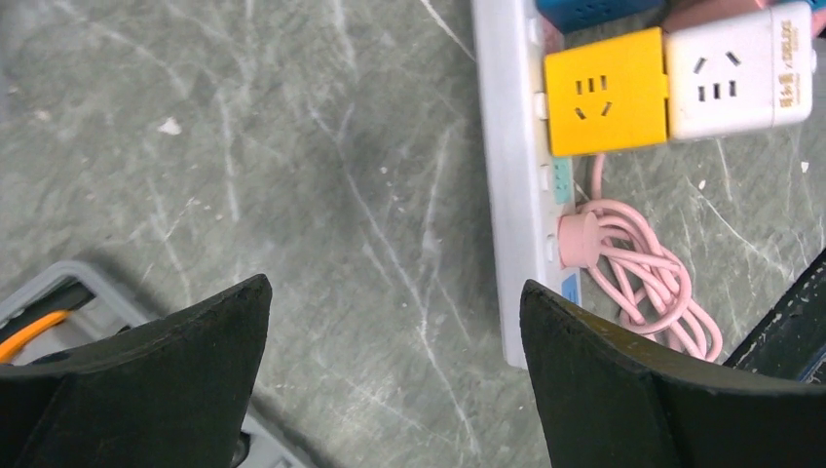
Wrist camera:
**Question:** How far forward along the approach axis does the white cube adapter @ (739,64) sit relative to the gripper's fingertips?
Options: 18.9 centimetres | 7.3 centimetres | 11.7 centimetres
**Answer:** 11.7 centimetres

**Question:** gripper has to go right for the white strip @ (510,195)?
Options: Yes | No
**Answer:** Yes

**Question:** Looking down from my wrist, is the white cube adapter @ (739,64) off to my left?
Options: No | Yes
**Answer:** No

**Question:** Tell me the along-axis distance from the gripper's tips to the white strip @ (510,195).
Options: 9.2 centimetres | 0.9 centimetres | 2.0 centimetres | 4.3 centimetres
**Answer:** 9.2 centimetres

